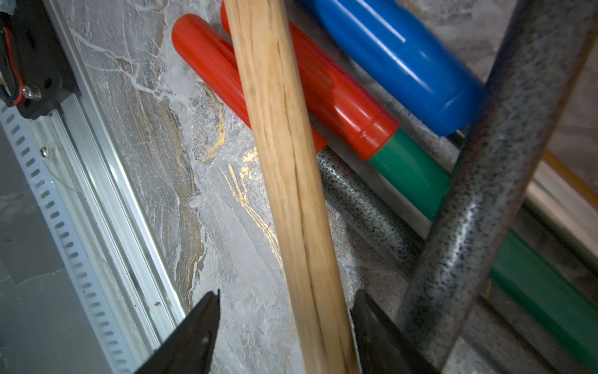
In the photo, does the speckled grey shaft at pixel (x=426, y=314) appear to the left of the hand?
A: No
B: Yes
A: No
